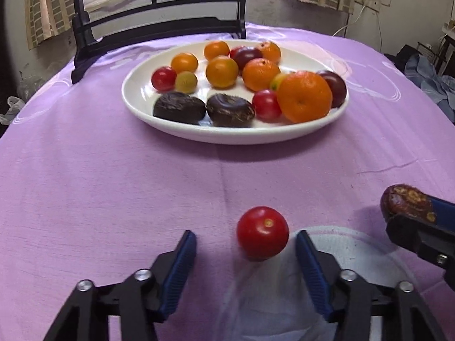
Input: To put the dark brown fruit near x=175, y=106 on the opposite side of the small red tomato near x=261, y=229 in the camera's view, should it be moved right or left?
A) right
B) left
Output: A
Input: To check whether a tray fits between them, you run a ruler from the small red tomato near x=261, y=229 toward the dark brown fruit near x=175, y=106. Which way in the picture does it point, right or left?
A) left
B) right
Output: A
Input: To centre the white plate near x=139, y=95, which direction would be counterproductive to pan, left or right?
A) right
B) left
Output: A
